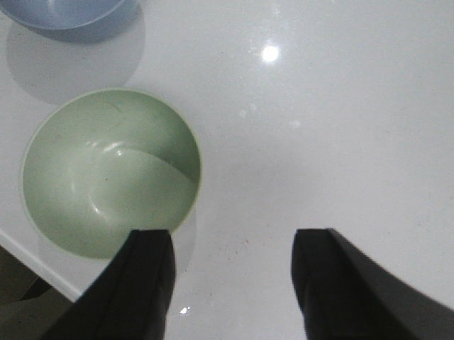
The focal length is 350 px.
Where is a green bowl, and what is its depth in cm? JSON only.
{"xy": [111, 169], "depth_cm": 29.5}
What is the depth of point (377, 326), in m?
0.073
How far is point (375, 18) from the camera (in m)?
0.355
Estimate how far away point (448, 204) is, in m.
0.311
